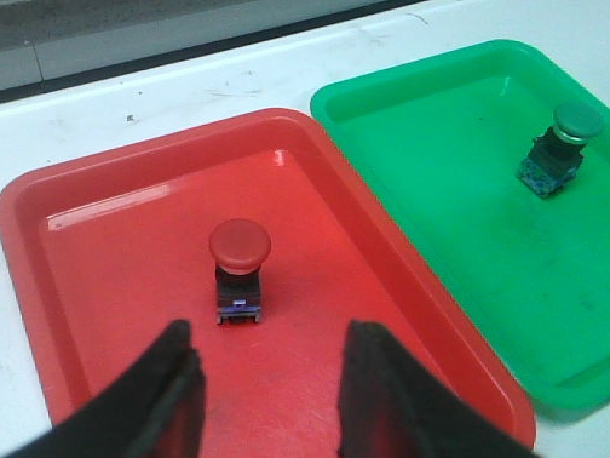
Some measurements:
the spot at pixel 68,62 depth (centimetres):
53
the spot at pixel 62,143 depth estimate (centimetres):
50
the spot at pixel 133,279 farther than the spot at pixel 185,361 by (centimetres):
32
camera depth of the spot at pixel 309,239 (centimetres):
46
the spot at pixel 257,270 depth (from camera) (centimetres):
37
the spot at pixel 195,366 depth (from camera) (centimetres):
10
